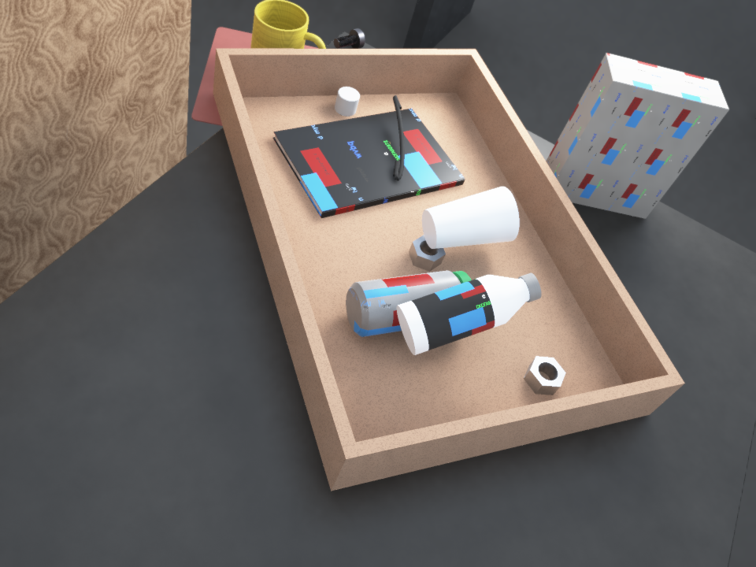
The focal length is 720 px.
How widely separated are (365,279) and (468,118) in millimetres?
387

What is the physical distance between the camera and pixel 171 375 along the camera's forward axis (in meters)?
0.739

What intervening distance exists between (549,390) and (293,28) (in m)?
0.640

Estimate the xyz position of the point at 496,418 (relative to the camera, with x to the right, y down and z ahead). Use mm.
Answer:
(117, 133, 707)

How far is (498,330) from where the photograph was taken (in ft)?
2.857

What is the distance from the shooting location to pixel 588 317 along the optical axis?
91.1 cm

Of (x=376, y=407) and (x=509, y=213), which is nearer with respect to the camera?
(x=376, y=407)

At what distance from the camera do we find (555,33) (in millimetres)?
2761

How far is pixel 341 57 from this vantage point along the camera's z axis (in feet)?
3.351

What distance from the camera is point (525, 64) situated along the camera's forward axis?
2574 mm

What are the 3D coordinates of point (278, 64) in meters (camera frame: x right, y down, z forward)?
(-0.139, -0.305, 0.996)

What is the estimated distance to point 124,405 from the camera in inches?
27.84

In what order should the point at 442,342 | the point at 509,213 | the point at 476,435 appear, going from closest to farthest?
the point at 476,435, the point at 442,342, the point at 509,213

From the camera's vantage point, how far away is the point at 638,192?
1033mm

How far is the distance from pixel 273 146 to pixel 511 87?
168.2 cm

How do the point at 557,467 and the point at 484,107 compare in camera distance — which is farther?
the point at 484,107

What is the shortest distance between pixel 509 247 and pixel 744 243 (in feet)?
5.257
